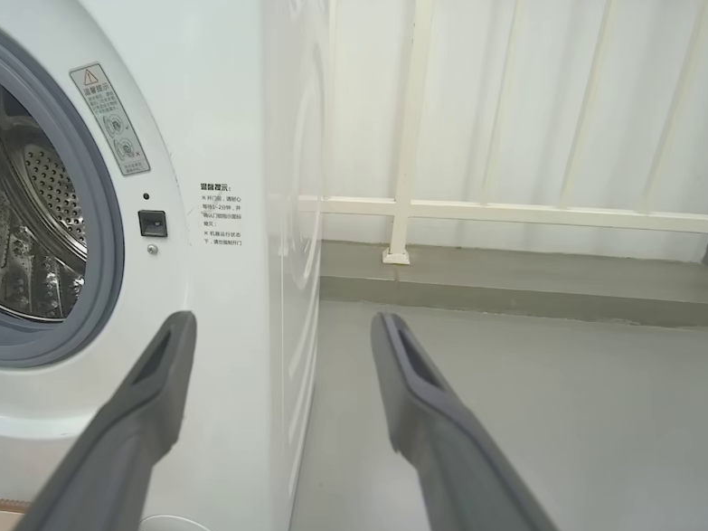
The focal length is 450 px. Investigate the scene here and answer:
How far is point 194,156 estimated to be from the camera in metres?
0.30

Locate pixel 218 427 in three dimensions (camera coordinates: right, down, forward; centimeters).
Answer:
(-12.6, 15.3, 39.1)

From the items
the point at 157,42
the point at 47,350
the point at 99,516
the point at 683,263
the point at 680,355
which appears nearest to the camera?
the point at 99,516

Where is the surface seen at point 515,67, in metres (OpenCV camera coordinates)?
(0.385, -0.481, 1.188)

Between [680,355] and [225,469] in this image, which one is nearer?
[225,469]

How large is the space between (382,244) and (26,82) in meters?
1.15

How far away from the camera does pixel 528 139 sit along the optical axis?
1.25 meters

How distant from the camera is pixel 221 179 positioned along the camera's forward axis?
304 mm

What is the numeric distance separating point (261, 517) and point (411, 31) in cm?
112.2

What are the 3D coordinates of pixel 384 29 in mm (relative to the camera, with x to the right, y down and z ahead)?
(70, -584, 1155)

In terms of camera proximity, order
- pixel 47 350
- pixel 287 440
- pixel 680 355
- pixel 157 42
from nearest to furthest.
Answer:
1. pixel 157 42
2. pixel 47 350
3. pixel 287 440
4. pixel 680 355

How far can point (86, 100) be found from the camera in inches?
11.85

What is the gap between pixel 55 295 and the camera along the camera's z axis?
0.65 metres

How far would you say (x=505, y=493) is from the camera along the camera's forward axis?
6.6 centimetres

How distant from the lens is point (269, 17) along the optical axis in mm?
280

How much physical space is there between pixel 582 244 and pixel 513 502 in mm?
1467

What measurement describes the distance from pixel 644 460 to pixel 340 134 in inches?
38.14

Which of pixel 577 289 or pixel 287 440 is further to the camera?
pixel 577 289

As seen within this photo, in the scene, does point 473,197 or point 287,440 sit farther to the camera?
point 473,197

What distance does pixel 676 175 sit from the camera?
4.194 feet

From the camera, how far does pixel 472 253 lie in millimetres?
1398

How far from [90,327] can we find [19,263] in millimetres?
403

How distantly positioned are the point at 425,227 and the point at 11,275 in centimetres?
108.5
